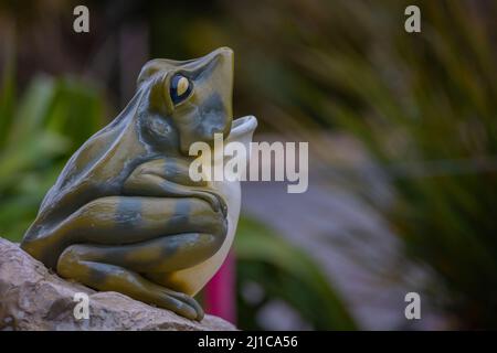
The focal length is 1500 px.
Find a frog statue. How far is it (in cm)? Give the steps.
Pixel: (149, 191)
Edges: (98, 288), (222, 47)
Apparent span = sqrt((222 - 98)^2 + (288 - 47)^2) = 271 px
Physical span: about 22.0 cm
Depth = focal length * physical span / apparent span = 1500 * 22.0 / 271 = 121.8 cm
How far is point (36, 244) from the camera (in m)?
1.229
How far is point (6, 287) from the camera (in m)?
1.182
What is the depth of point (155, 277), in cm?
122.6
